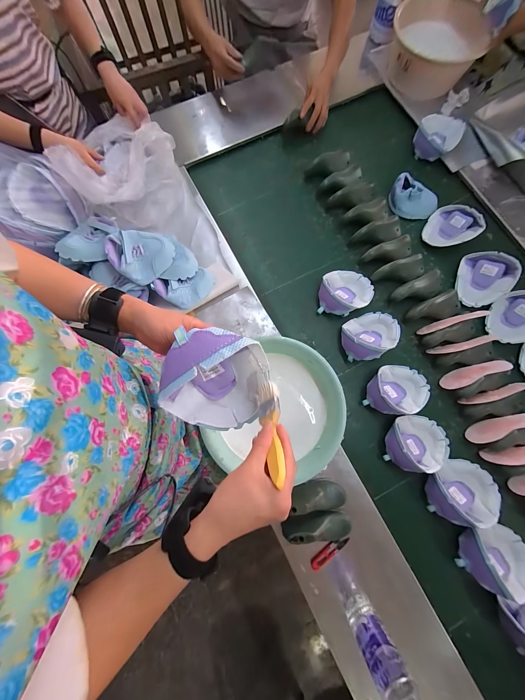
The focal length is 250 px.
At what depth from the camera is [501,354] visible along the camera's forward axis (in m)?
0.680

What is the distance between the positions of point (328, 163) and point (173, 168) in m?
0.477

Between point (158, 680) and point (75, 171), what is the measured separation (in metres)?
1.859

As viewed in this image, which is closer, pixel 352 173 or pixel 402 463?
pixel 402 463

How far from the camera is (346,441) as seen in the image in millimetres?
655

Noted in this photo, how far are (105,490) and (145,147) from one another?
0.851 metres

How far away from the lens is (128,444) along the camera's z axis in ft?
0.895

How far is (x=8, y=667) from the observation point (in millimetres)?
136

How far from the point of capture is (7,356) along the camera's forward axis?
6.72 inches

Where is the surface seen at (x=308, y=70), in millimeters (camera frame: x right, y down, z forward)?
(177, -1079, 972)

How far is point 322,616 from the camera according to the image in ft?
1.852

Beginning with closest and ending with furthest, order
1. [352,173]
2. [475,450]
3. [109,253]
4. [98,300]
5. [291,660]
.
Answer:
[98,300] → [109,253] → [475,450] → [352,173] → [291,660]

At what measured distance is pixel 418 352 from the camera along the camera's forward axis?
710mm

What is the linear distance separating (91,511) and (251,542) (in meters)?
1.210

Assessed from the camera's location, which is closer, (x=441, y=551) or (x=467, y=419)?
(x=441, y=551)

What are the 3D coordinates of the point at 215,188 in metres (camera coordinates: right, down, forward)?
(-0.154, -0.527, 0.817)

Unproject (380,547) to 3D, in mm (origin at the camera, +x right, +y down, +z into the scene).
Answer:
(276, 463, 587)

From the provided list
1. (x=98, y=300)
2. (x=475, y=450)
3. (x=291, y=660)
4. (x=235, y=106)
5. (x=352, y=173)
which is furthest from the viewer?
(x=291, y=660)

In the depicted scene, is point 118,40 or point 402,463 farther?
point 118,40

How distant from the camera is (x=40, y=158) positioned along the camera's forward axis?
584 mm

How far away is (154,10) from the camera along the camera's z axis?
1.157m

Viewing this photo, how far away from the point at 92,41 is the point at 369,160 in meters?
0.874

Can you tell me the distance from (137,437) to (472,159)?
119.8 centimetres
